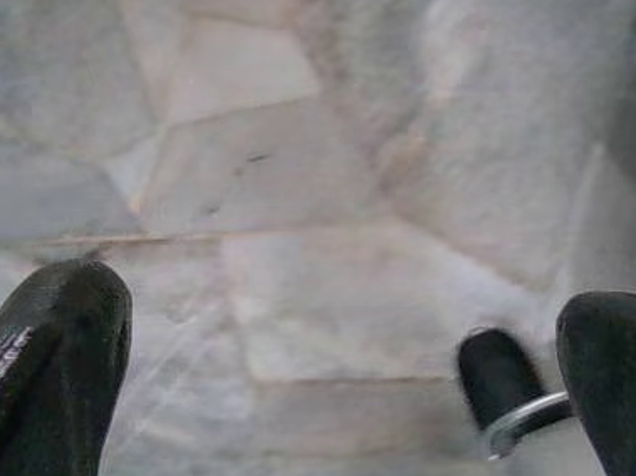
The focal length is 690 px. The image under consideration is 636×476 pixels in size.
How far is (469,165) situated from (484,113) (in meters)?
0.050

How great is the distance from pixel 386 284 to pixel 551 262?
0.153 metres

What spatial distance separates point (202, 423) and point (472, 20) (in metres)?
0.477

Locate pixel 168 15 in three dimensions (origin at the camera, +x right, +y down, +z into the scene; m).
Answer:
(-0.155, -0.230, 0.709)

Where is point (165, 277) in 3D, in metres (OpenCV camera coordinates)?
(-0.159, 0.041, 0.701)

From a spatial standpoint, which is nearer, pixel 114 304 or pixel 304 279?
pixel 114 304

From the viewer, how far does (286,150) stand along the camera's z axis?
0.679 metres

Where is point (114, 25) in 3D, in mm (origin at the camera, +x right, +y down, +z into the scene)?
(-214, -223, 721)

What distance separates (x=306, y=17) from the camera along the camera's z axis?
26.76 inches

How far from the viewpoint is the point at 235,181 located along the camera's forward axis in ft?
2.260

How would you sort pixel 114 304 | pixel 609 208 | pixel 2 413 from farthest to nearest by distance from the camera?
1. pixel 609 208
2. pixel 114 304
3. pixel 2 413

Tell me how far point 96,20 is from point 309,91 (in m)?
0.248

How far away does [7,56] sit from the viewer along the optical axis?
74.7 cm

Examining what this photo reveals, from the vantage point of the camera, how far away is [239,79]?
2.267ft

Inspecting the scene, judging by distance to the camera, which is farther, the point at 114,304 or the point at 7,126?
the point at 7,126

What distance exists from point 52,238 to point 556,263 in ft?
1.701

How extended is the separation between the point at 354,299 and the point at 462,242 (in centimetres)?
11.6

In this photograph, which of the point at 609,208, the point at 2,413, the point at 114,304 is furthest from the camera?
the point at 609,208

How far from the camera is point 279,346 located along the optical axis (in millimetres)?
675

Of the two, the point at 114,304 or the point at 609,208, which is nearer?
the point at 114,304

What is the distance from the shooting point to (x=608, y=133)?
62.5 cm

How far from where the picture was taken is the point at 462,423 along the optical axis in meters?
0.638

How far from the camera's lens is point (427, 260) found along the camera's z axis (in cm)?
65.0
